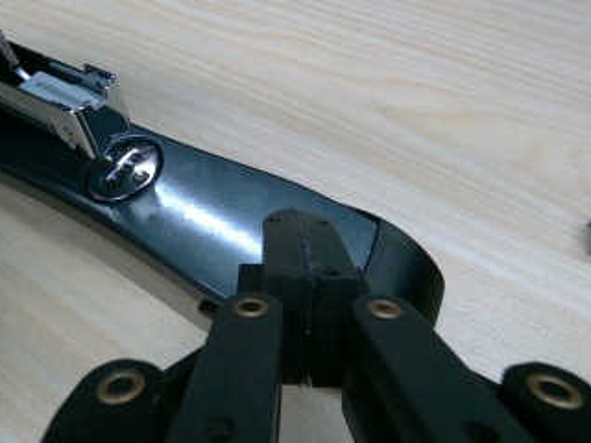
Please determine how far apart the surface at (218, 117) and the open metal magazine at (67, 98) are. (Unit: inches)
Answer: 2.6 in
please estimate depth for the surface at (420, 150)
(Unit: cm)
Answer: 16.3 cm
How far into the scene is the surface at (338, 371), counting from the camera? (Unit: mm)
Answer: 77 mm
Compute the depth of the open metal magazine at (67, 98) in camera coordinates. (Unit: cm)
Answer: 11.3 cm
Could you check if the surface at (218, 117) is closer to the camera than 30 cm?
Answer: yes
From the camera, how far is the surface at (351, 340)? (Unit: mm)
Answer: 72 mm
